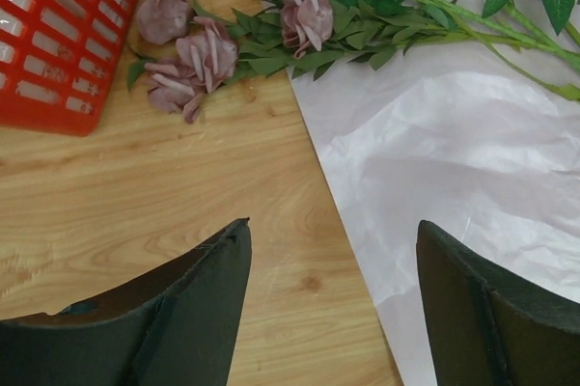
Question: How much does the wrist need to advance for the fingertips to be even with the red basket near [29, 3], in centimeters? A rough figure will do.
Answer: 13 centimeters

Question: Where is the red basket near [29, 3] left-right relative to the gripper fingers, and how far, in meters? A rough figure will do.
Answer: left: 0.16 meters

